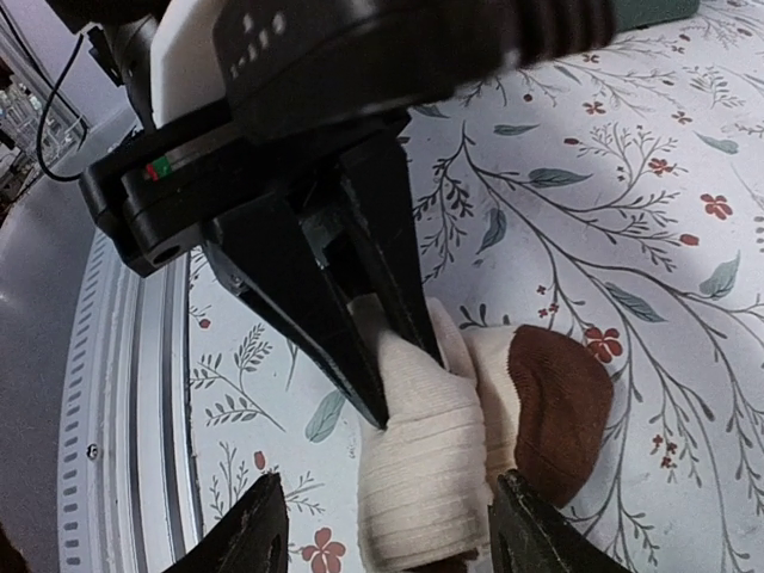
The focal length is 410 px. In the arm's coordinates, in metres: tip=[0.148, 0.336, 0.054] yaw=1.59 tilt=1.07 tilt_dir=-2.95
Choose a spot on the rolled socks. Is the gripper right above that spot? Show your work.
Rolled socks: at (436, 448)
Going straight down, the gripper lands at: (393, 492)
Offset right in the picture ≈ 0.012 m
Offset up in the picture ≈ 0.011 m
Picture right, in the arm's axes = (cos(yaw), sin(yaw)) = (cos(1.59), sin(1.59)) = (-0.019, 1.000)
Picture up, in the arm's axes = (-sin(yaw), cos(yaw)) = (-1.000, -0.019)
Move = offset right × picture right + offset up × picture up = 0.012 × (-0.019, 1.000) + 0.011 × (-1.000, -0.019) = (-0.011, 0.012) m
New position = tip + move = (0.148, 0.336) + (-0.011, 0.012) = (0.137, 0.348) m
Distance to move = √((-0.011)² + 0.012²) = 0.016 m
Lined up (within 0.02 m)? 0.016 < 0.02, so yes
